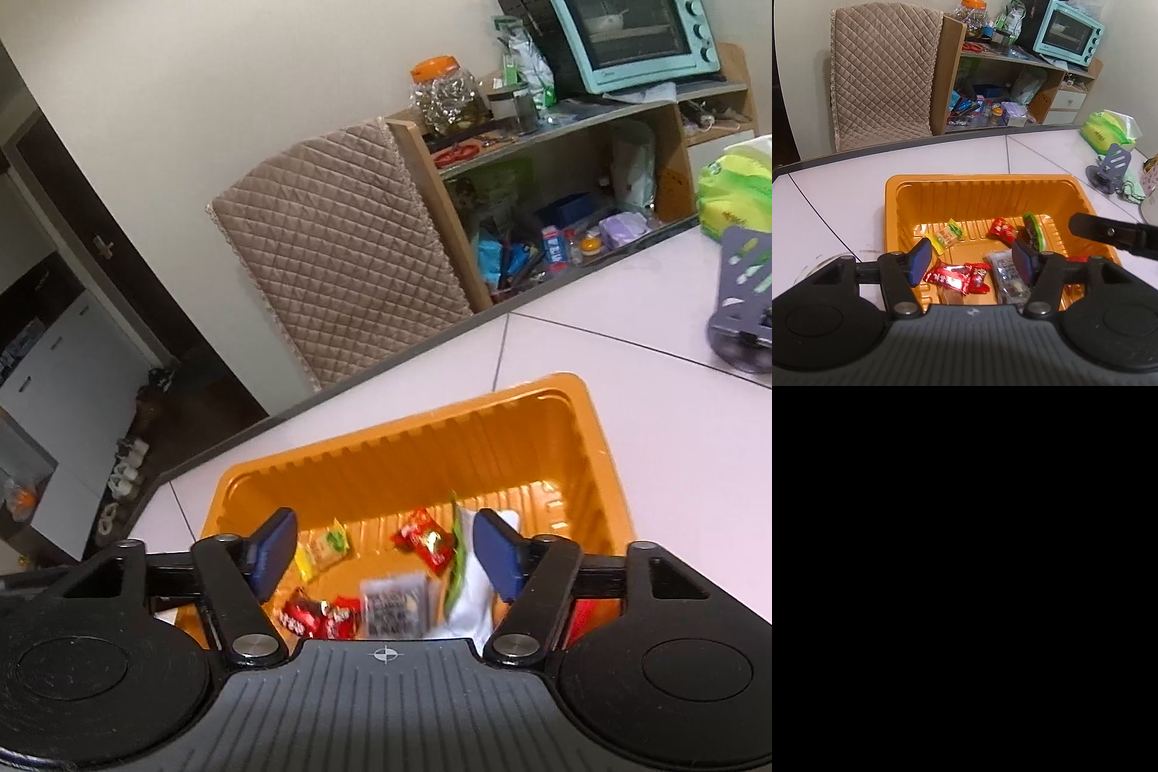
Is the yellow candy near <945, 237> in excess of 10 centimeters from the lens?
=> yep
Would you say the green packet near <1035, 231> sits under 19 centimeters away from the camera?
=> nope
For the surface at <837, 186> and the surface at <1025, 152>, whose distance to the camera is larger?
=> surface at <1025, 152>
